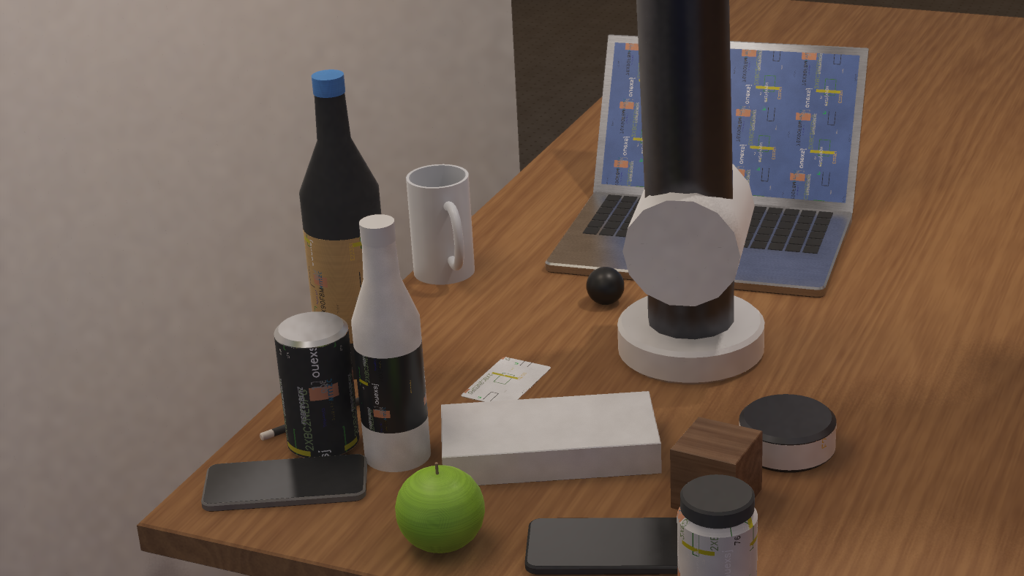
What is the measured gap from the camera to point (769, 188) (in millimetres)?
2043

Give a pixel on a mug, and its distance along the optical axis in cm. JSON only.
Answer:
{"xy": [440, 224], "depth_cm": 189.4}

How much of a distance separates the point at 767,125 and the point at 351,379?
0.682 m

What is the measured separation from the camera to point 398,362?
1.539 metres

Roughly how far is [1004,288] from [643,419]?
49.0cm

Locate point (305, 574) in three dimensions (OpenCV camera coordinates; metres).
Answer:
(-0.171, 0.237, 1.475)

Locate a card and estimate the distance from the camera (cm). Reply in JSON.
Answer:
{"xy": [506, 381], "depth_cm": 172.4}

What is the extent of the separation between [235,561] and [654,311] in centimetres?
47.8

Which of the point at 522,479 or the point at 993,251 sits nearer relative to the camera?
the point at 522,479

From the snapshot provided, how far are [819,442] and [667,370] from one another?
0.203 metres

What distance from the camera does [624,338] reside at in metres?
1.727

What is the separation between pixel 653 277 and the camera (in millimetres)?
1670

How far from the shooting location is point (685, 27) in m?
1.574

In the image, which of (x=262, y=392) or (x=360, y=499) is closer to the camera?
(x=360, y=499)

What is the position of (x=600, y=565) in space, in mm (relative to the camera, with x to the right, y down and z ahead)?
(71, 222, 1427)

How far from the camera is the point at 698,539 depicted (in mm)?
1340

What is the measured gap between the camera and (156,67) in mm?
2081

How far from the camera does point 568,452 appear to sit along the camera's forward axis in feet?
5.076

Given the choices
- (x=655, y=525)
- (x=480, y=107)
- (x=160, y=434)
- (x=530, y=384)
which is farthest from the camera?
(x=480, y=107)
